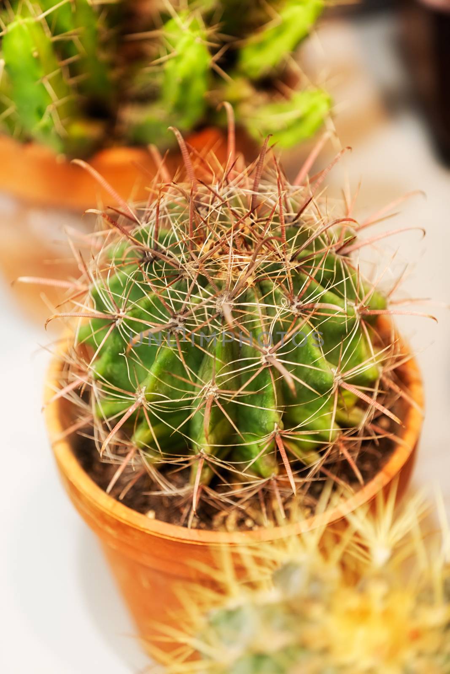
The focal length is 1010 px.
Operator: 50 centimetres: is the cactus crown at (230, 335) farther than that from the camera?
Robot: no
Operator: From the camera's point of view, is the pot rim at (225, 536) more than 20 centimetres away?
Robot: yes
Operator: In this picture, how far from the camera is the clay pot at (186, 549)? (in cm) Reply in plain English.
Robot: About 24.1 centimetres.
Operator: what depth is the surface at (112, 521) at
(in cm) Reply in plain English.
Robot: Close to 24.9 centimetres.
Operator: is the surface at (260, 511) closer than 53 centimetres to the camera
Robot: yes
